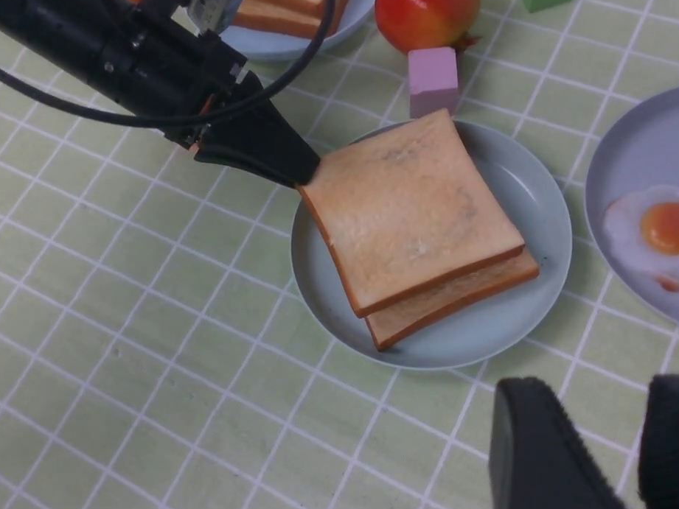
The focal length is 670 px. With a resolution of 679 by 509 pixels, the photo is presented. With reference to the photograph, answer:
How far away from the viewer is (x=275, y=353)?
0.452m

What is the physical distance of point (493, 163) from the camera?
480mm

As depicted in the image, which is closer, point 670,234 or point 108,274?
point 670,234

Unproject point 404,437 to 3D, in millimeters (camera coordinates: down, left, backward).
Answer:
(115, -40, -416)

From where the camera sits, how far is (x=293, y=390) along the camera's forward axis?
439 mm

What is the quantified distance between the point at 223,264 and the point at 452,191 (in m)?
0.174

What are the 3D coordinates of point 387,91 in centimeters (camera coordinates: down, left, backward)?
(-12.8, -3.7, -52.8)

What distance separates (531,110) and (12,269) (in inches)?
16.22

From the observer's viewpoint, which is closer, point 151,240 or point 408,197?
point 408,197

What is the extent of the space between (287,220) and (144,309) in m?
0.122

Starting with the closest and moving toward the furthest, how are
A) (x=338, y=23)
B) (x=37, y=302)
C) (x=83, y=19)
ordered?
(x=83, y=19) → (x=37, y=302) → (x=338, y=23)

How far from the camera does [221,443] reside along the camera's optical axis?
0.432m

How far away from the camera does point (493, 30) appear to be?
536 millimetres

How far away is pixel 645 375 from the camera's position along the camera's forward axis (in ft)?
1.345

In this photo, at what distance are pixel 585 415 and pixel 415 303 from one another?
0.399 ft

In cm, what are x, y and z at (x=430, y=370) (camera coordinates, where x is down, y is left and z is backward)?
(7.1, -5.6, -40.9)

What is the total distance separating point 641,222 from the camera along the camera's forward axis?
0.443 meters

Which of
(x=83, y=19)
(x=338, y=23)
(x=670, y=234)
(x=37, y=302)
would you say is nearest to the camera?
(x=83, y=19)

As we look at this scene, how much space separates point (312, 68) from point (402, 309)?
0.755 ft

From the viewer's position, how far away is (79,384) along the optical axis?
46.6cm

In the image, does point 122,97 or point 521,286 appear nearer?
point 122,97

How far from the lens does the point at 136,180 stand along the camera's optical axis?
53.2 centimetres

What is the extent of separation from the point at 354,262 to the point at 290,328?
0.072m
